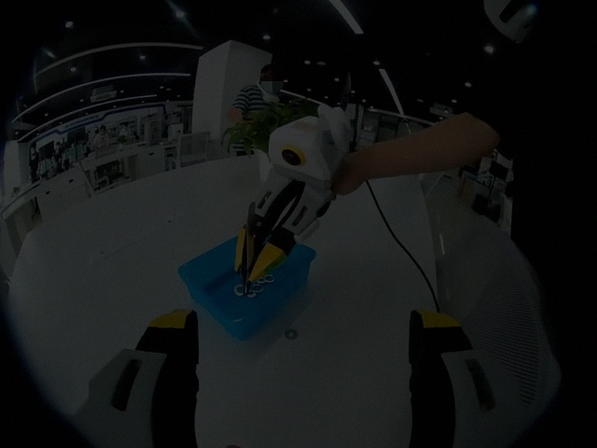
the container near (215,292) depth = 25.5 cm
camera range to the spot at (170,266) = 28.5 cm
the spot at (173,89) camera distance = 362.2 cm
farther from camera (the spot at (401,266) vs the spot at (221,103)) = the spot at (221,103)
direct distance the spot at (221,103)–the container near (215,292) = 331.8 cm
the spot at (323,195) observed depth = 21.7 cm
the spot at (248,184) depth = 71.5 cm
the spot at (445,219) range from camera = 274.5 cm
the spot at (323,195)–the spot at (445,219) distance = 352.0 cm
